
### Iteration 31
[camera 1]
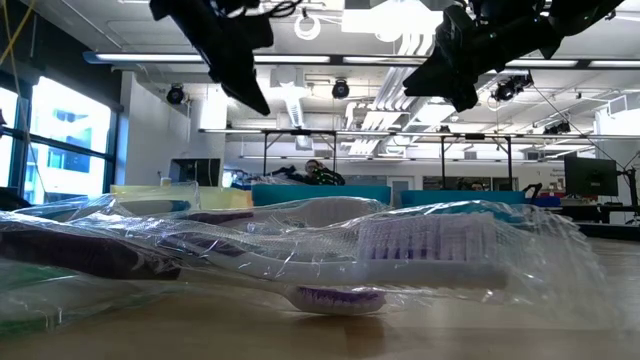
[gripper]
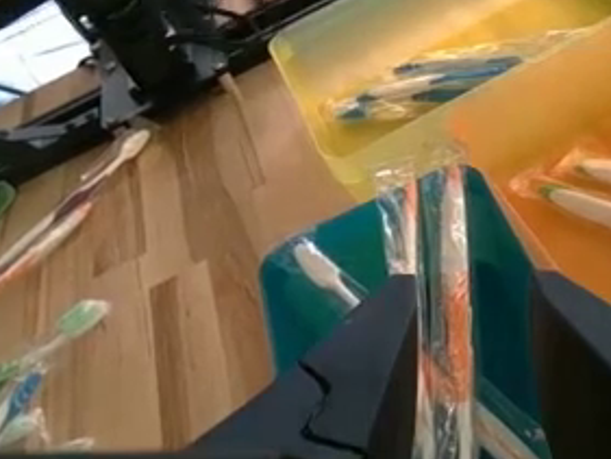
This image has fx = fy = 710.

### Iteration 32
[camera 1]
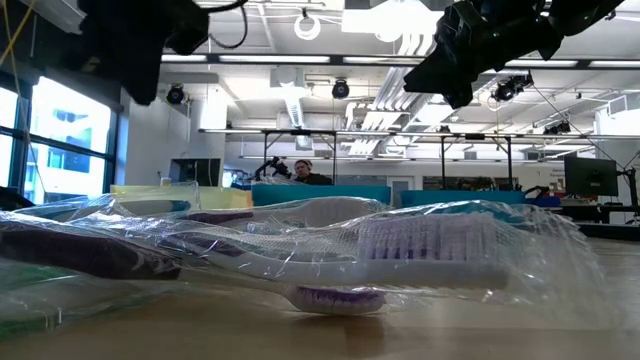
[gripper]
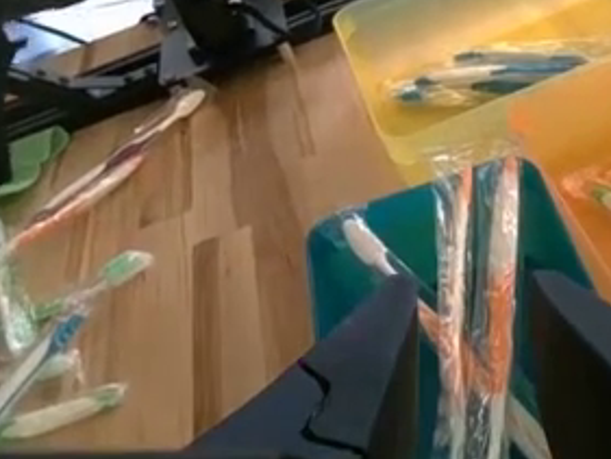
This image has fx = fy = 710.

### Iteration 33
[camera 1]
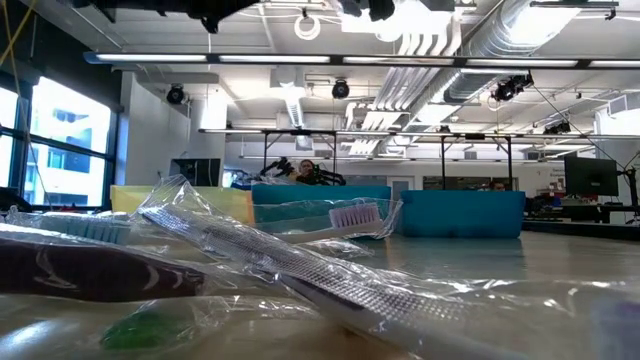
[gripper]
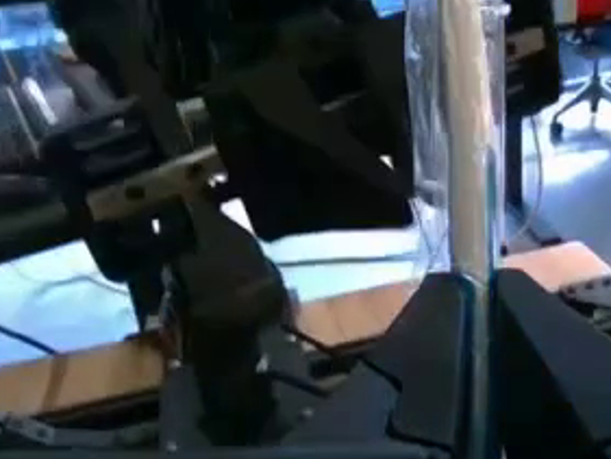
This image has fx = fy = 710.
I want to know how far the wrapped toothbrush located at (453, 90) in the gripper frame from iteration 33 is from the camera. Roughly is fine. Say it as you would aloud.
eleven centimetres
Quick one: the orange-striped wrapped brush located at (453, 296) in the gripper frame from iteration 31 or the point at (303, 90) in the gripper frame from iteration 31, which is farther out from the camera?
the point at (303, 90) in the gripper frame from iteration 31
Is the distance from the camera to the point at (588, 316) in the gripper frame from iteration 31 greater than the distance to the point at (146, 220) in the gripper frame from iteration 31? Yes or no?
no
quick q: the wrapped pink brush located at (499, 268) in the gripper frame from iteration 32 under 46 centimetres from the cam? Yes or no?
yes
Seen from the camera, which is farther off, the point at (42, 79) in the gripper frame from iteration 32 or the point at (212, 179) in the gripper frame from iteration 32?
the point at (42, 79) in the gripper frame from iteration 32
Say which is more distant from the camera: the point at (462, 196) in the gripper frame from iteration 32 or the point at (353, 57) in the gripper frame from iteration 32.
the point at (353, 57) in the gripper frame from iteration 32
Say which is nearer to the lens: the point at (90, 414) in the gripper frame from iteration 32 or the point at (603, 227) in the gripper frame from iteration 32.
the point at (603, 227) in the gripper frame from iteration 32
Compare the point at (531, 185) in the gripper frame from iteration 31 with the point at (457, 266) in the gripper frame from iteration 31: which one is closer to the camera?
the point at (457, 266) in the gripper frame from iteration 31
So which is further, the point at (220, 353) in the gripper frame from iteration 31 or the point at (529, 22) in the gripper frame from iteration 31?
the point at (529, 22) in the gripper frame from iteration 31
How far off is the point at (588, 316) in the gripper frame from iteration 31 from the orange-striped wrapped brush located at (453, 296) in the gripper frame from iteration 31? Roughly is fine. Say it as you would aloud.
twenty-five centimetres
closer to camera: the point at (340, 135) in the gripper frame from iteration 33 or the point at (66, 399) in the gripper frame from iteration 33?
the point at (340, 135) in the gripper frame from iteration 33
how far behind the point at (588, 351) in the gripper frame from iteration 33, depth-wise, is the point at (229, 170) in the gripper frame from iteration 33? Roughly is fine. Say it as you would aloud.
sixteen centimetres
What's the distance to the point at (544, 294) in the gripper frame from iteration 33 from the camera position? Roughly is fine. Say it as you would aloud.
nine centimetres
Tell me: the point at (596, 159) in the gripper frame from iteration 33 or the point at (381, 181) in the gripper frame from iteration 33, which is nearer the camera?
the point at (381, 181) in the gripper frame from iteration 33
